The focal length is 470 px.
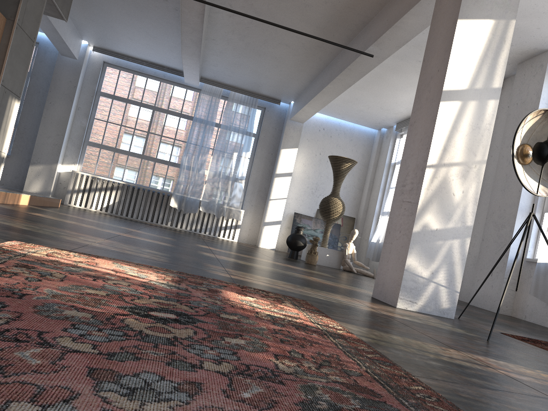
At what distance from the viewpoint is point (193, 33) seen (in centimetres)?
821

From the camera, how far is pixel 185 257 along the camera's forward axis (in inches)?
178

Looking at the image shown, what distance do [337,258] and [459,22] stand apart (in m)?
6.10

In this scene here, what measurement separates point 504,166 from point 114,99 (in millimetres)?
9400

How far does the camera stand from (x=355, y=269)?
9484mm

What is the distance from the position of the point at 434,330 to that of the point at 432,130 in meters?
1.95

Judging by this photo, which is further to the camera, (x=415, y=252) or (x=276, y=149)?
(x=276, y=149)

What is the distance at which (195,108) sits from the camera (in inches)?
493

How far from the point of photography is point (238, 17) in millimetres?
8289

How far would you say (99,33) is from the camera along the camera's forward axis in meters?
10.7

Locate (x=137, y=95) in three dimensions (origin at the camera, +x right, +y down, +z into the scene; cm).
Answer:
(-403, -310, 1220)

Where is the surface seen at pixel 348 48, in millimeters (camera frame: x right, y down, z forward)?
(804, -2494, 7082)

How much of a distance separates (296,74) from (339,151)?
3.48m

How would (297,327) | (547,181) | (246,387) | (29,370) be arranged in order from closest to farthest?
(29,370) → (246,387) → (297,327) → (547,181)

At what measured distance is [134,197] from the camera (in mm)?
11871

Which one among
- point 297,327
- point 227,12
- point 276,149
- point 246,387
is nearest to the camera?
point 246,387

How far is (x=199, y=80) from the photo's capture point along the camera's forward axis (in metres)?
11.8

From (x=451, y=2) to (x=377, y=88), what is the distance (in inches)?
224

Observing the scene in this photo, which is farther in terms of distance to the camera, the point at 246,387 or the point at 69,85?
the point at 69,85

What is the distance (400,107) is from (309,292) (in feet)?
27.3

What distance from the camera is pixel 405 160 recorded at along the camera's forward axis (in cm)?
474

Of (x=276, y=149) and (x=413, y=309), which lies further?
(x=276, y=149)

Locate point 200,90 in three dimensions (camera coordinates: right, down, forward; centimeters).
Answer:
(-249, -332, 1255)
